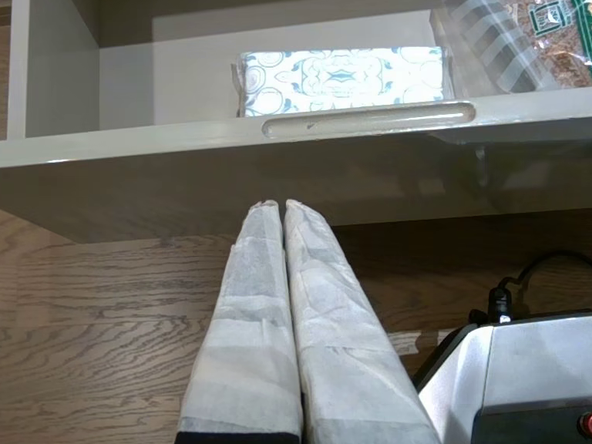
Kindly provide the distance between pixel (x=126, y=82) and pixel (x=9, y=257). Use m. 0.539
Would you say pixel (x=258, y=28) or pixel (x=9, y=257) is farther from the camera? pixel (x=9, y=257)
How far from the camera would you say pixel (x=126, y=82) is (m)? 0.546
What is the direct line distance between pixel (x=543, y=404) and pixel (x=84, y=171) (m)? 0.569
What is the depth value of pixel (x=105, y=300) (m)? 0.871
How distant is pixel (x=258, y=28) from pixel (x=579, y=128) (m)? 0.353
